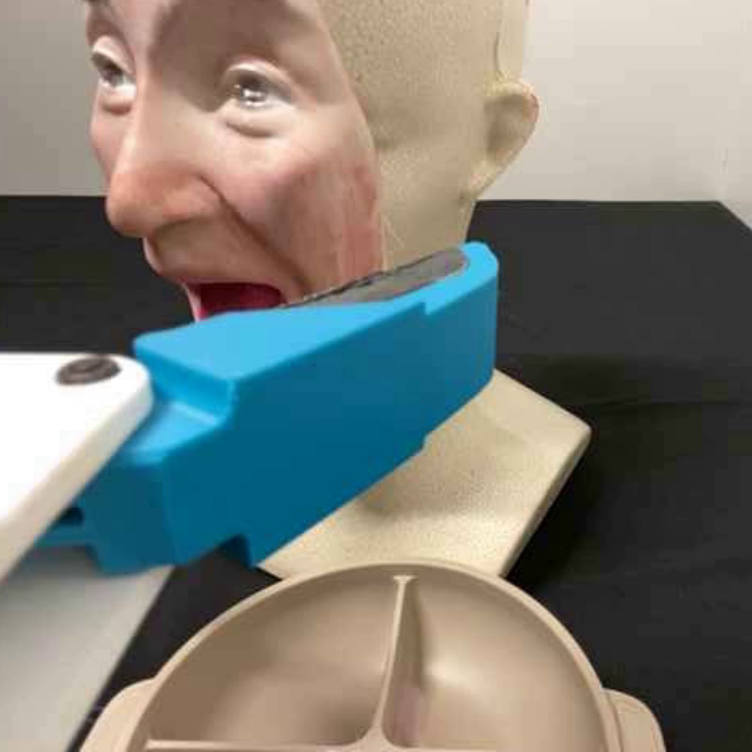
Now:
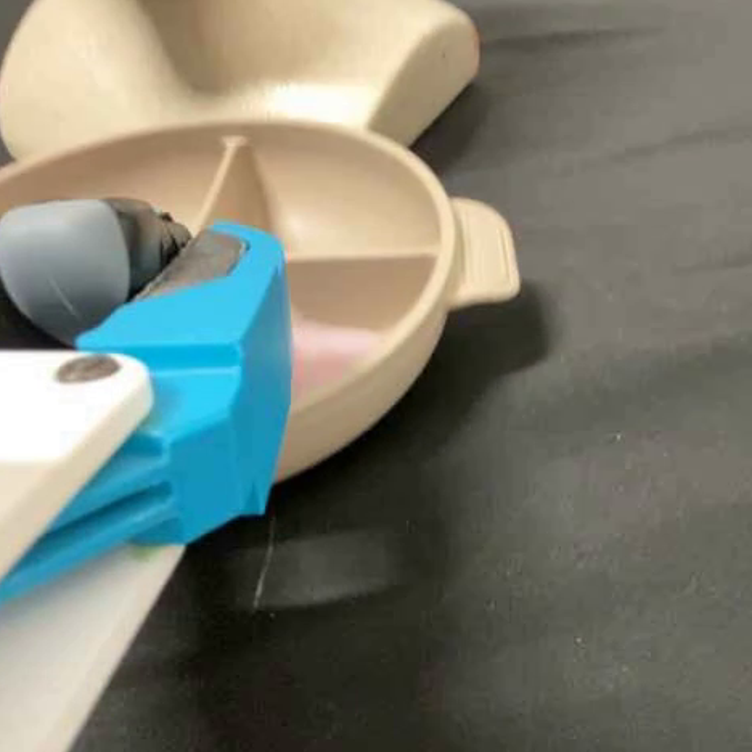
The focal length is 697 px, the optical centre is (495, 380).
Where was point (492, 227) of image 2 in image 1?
[646, 729]
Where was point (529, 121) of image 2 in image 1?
[635, 508]
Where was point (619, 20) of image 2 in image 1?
[703, 387]
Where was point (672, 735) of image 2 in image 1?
out of view
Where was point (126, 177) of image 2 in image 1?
[307, 607]
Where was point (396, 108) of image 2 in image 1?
[531, 523]
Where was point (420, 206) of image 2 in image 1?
[574, 683]
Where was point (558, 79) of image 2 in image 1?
[656, 457]
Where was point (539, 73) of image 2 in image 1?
[637, 447]
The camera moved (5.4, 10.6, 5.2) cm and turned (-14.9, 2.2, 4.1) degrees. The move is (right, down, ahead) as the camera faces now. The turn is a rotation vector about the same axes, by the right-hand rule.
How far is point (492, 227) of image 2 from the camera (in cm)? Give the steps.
Same point in image 1: (646, 729)
Lens distortion: small
With the camera's turn undone = (646, 729) rotated by (14.9, -2.2, -4.1) degrees = (623, 513)
Disparity in y = 513 - 227 = 286 px
Pixels from centre = 513 - 380 = 133 px
Depth = (focal length * move down - pixels from centre * move ahead) / disparity = (697 * 10.6 - 133 * 5.2) / 286 = (7388.2 - 691.6) / 286 = 6696.6 / 286 = 23.4 cm
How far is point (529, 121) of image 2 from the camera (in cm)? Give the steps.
Same point in image 1: (635, 508)
Lens distortion: small
With the camera's turn undone = (635, 508) rotated by (14.9, -2.2, -4.1) degrees = (608, 316)
Disparity in y = 316 - 121 = 195 px
Pixels from centre = 316 - 380 = -64 px
Depth = (focal length * move down - pixels from centre * move ahead) / disparity = (697 * 10.6 - (-64) * 5.2) / 195 = (7388.2 - (-332.8)) / 195 = 7721 / 195 = 39.6 cm
